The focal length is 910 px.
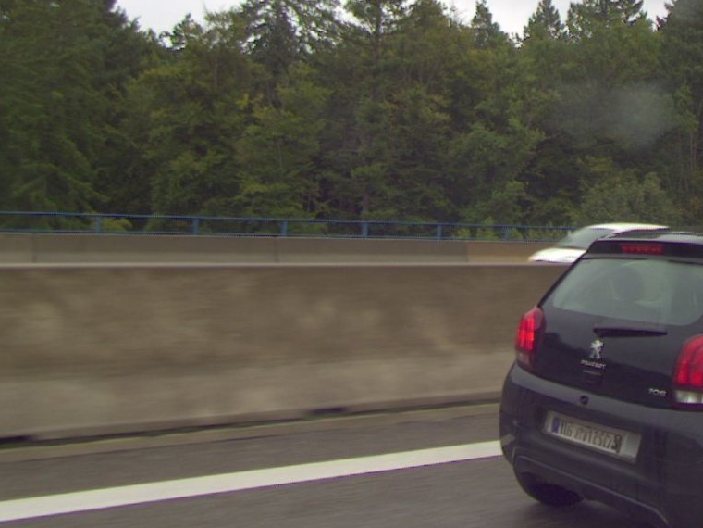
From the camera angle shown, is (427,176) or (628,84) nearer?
(427,176)

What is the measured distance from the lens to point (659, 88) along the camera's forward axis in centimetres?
7602

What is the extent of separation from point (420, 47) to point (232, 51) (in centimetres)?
1227

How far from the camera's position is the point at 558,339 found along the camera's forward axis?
10.3 ft

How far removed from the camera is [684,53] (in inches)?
2990

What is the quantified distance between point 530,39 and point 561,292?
6722 cm

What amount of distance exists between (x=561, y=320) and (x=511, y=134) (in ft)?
176

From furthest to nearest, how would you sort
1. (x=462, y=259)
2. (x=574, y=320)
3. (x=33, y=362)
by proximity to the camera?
1. (x=462, y=259)
2. (x=33, y=362)
3. (x=574, y=320)

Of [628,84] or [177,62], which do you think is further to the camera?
[628,84]

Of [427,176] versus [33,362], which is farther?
[427,176]

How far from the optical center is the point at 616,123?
2766 inches

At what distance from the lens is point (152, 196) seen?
68.9 metres

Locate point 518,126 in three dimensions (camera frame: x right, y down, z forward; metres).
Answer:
(10.29, -8.06, 54.49)

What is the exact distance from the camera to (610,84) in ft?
225

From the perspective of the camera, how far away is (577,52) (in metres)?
71.0

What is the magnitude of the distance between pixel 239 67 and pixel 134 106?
981 centimetres

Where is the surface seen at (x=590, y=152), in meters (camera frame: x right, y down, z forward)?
(18.12, -8.04, 66.91)

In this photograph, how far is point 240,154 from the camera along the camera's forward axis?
57.5m

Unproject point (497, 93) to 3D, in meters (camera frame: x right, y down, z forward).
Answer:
(9.26, -10.26, 56.11)

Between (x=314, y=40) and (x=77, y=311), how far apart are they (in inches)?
2709

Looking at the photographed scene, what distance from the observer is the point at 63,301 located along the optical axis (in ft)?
19.2

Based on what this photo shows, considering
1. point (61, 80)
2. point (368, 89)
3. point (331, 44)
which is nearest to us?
point (61, 80)

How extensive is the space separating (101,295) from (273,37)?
68252 mm
